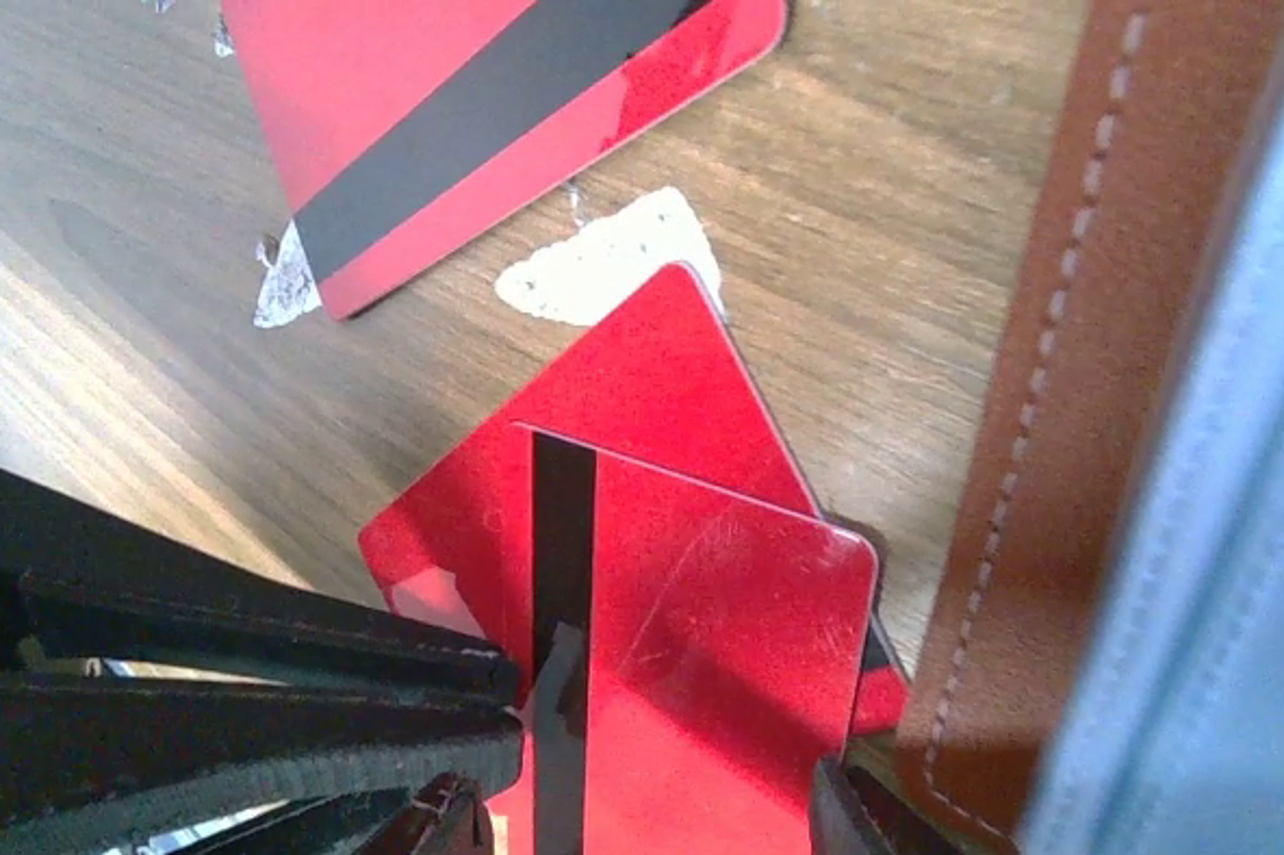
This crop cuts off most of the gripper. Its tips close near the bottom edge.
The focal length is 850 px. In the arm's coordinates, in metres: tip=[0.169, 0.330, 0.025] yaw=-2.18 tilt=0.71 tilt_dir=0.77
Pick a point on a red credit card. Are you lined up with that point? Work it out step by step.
Red credit card: at (419, 118)
Where the gripper would land, going straight down: (724, 759)
Offset right in the image ≈ -0.046 m
Offset up in the image ≈ 0.076 m
Image right, in the arm's axes = (cos(yaw), sin(yaw)) = (cos(-2.18), sin(-2.18)) = (-0.572, -0.820)
Image up, in the arm's axes = (-sin(yaw), cos(yaw)) = (0.820, -0.572)
Move = offset right * image right + offset up * image up = -0.046 * (-0.572, -0.820) + 0.076 * (0.820, -0.572) = (0.089, -0.006) m
Goal = tip + move = (0.169, 0.330) + (0.089, -0.006) = (0.258, 0.324) m
Length of the move = sqrt(0.089^2 + (-0.006)^2) = 0.089 m
Lined up (within 0.02 m)? 0.089 >= 0.02, so no
